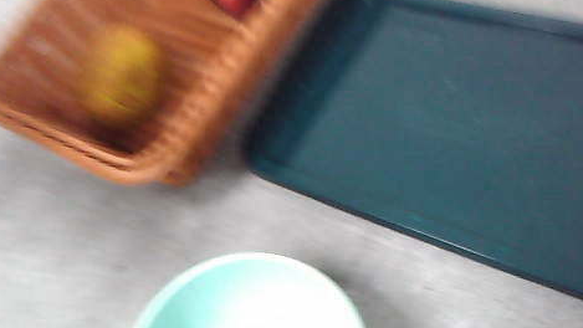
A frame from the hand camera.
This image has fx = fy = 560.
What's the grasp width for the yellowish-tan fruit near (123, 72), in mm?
52 mm wide.
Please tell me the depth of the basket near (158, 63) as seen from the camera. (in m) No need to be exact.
Close to 0.38 m.
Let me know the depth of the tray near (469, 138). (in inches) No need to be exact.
About 13 in from the camera.
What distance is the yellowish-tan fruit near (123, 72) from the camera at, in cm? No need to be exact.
37 cm from the camera.
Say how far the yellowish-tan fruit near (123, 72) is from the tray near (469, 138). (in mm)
It comes to 221 mm.
